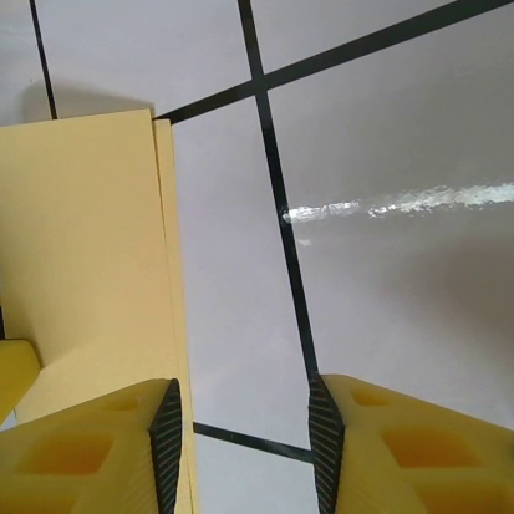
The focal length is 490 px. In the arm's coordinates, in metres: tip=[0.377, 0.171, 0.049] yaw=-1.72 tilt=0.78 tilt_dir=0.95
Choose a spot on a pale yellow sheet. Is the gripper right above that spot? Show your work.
Pale yellow sheet: at (84, 220)
Spot straight below the gripper: (344, 343)
Offset right in the picture: about -0.099 m
Offset up in the picture: about 0.025 m
Picture right, in the arm's axes = (cos(yaw), sin(yaw)) = (cos(-1.72), sin(-1.72)) = (-0.149, -0.989)
Picture up, in the arm's axes = (-sin(yaw), cos(yaw)) = (0.989, -0.149)
Move = offset right * picture right + offset up * picture up = -0.099 * (-0.149, -0.989) + 0.025 * (0.989, -0.149) = (0.039, 0.094) m
Target = tip + move = (0.377, 0.171) + (0.039, 0.094) = (0.416, 0.265) m
Length of the move = sqrt(0.039^2 + 0.094^2) = 0.102 m
Lined up (within 0.02 m)? 0.102 >= 0.02, so no
